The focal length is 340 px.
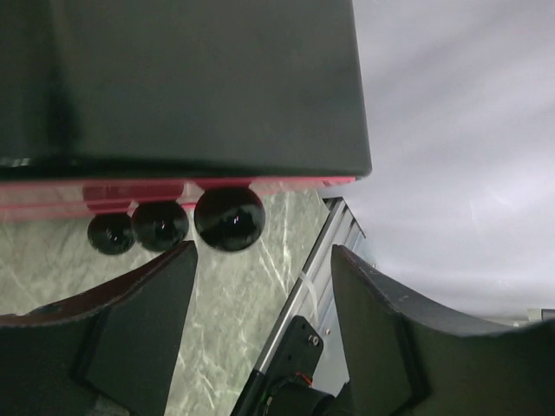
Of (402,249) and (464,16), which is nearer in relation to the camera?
(464,16)

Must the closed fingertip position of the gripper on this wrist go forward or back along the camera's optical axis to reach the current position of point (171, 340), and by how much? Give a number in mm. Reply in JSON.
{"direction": "back", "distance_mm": 35}

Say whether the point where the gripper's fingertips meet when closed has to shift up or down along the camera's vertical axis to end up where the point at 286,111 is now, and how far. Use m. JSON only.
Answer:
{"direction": "up", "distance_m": 0.056}

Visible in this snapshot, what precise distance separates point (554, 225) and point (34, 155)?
50.0 centimetres

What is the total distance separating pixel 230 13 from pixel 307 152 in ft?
0.188

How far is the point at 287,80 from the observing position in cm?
13.3

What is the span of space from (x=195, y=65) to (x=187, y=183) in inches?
1.42

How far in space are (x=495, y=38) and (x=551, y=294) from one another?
15.31 inches

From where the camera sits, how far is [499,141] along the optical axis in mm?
351

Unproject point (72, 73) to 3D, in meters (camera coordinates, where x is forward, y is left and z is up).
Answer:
(0.074, 0.045, 0.030)

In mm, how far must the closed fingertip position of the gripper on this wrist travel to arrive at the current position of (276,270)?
250

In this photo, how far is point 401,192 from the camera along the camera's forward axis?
45.9cm

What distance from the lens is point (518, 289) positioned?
0.499 meters

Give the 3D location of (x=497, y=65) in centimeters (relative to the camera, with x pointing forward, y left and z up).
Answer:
(30.1, -19.8, 13.0)

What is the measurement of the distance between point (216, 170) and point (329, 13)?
0.359 feet

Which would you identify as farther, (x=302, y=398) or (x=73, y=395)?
(x=302, y=398)

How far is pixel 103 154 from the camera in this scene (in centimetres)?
7.8

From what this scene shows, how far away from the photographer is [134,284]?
93 mm

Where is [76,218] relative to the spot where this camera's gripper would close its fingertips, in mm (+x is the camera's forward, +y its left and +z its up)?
(90, 136, 12)

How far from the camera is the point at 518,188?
1.247 ft

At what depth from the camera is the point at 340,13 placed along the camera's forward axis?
171 mm

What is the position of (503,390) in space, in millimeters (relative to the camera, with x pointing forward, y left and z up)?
(42, -28, -22)

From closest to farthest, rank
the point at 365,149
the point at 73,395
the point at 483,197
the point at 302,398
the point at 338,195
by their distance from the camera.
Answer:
the point at 73,395 → the point at 365,149 → the point at 302,398 → the point at 483,197 → the point at 338,195

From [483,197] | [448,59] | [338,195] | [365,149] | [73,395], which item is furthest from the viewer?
[338,195]

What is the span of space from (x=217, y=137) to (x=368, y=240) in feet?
1.627

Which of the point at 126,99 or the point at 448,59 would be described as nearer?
the point at 126,99

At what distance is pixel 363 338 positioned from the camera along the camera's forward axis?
0.302ft
